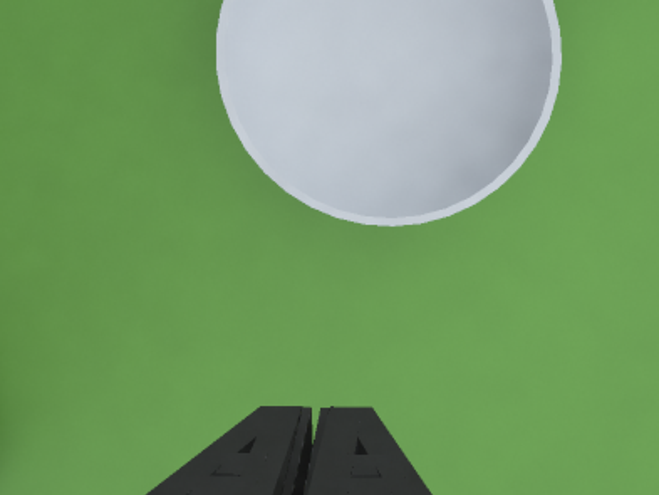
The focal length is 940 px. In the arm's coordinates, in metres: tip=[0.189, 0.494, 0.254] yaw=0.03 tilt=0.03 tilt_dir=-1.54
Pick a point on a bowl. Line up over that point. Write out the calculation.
Bowl: pixel (388, 52)
Spot straight below the gripper: (393, 44)
Offset right in the image ~ -0.002 m
Offset up in the image ~ -0.003 m
Image right, in the arm's axes = (cos(yaw), sin(yaw)) = (cos(0.03), sin(0.03)) = (1.000, 0.030)
Image up, in the arm's axes = (-sin(yaw), cos(yaw)) = (-0.030, 1.000)
Move = offset right * image right + offset up * image up = -0.002 * (1.000, 0.030) + (-0.003) * (-0.030, 1.000) = (-0.002, -0.003) m
Target = tip + move = (0.189, 0.494) + (-0.002, -0.003) = (0.187, 0.491) m
Distance to move = sqrt((-0.002)**2 + (-0.003)**2) = 0.004 m
Lined up before the move (within 0.02 m)? 0.004 < 0.02, so yes
